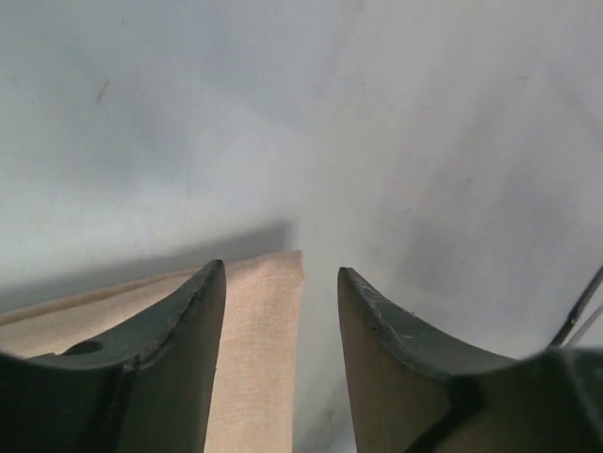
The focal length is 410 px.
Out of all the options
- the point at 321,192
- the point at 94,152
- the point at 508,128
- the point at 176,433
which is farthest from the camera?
the point at 508,128

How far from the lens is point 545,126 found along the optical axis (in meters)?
0.299

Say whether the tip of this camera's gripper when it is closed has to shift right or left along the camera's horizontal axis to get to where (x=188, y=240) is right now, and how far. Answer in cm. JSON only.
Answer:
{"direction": "left", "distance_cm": 4.2}

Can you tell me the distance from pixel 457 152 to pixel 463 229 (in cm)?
6.1

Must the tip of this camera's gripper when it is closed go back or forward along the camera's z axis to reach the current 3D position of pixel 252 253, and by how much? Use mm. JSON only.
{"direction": "forward", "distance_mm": 47}

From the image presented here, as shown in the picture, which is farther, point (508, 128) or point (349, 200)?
point (508, 128)

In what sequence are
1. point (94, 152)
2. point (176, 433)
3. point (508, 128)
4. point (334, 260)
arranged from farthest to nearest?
1. point (508, 128)
2. point (334, 260)
3. point (94, 152)
4. point (176, 433)

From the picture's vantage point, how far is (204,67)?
0.499 feet

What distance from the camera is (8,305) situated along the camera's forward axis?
0.472 feet

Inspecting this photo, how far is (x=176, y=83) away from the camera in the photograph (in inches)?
5.86

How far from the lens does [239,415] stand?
0.226 metres

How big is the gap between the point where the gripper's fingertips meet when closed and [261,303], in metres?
0.057

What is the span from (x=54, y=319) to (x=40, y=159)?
6.3 cm

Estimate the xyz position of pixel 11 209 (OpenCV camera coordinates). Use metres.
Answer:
(-0.099, -0.006, 0.134)

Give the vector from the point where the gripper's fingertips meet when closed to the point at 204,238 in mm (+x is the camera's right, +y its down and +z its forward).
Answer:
(-36, -13, 30)

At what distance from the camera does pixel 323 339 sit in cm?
24.8

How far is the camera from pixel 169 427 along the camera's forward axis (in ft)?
0.252

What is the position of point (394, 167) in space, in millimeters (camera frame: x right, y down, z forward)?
(51, -33, 228)

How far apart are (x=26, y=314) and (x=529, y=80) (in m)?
0.306

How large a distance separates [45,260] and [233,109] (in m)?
0.092

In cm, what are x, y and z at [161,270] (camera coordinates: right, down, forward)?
(-6.1, 1.9, 17.3)

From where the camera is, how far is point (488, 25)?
22.8 cm

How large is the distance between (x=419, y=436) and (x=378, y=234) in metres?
0.182

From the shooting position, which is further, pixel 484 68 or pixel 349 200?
pixel 484 68

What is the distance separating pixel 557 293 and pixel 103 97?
0.457 m

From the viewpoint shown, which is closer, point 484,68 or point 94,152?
point 94,152

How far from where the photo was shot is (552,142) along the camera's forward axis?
12.24 inches
